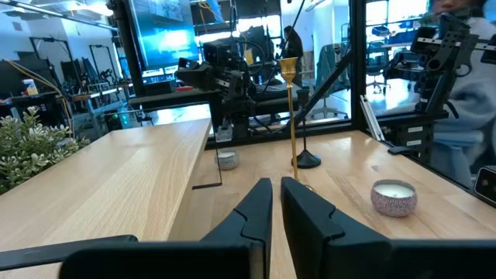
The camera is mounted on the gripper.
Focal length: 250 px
Lining up with the white candle at column 391, row 190 — what's the left/right and up/down move for the gripper (millimetres)? Roughly is fine.
210 mm to the right; 148 mm down.
Lining up with the gold cup at column 288, row 62 — what's the left/right and up/down move for the gripper (millimetres)? Roughly is fine.
47 mm to the right; 39 mm up.
What advance is still needed to bring the fingertips level with the gold cup at column 288, row 62 (millimetres)? Roughly is fine.
302 mm.
